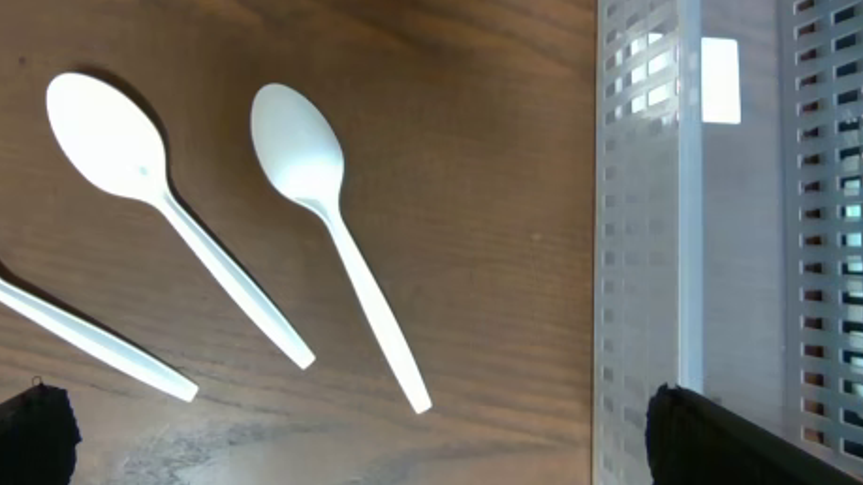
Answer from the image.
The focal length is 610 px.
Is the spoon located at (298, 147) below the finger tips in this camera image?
No.

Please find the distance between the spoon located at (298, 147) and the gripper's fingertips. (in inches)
Approx. 7.9 inches.

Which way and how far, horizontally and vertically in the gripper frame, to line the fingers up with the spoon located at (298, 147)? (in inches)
Left: 1.0 inches; down: 1.2 inches.

